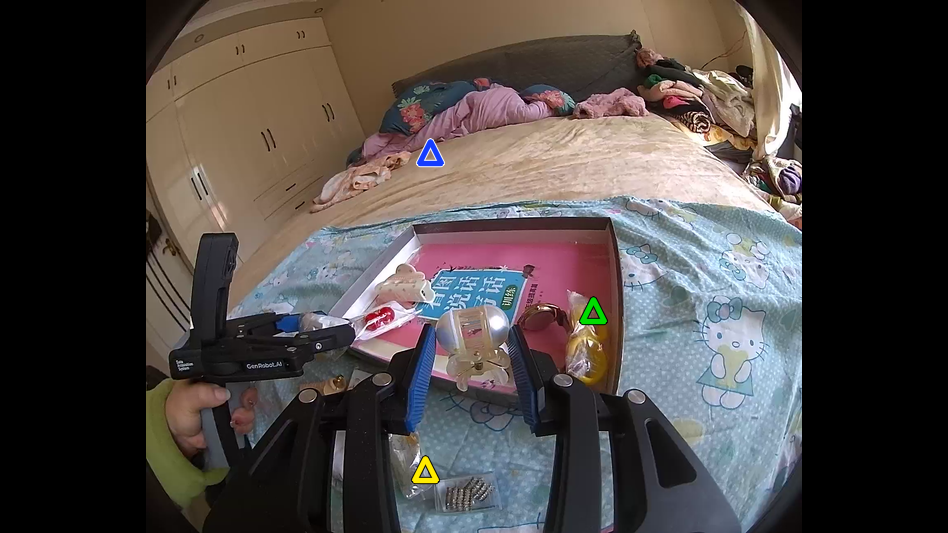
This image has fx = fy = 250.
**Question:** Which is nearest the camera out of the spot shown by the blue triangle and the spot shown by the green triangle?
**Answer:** The spot shown by the green triangle.

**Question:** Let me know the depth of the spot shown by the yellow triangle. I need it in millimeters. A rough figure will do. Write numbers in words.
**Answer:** One hundred forty-one millimetres.

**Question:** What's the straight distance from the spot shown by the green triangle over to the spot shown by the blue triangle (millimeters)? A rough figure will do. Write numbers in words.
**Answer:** One thousand one hundred seventy-four millimetres.

